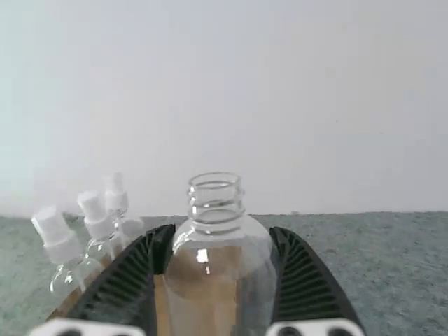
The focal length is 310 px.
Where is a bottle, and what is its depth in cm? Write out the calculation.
Position in the image: (220, 278)
Opposite edges: (170, 254), (276, 254)
Size in pixels = 276 - 170 = 106 px
True size ≈ 3.8 cm
Depth = focal length × true size / size in pixels = 310 × 3.8 / 106 = 11.1 cm
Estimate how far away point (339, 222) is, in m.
0.45
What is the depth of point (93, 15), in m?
0.45
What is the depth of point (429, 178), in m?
0.42
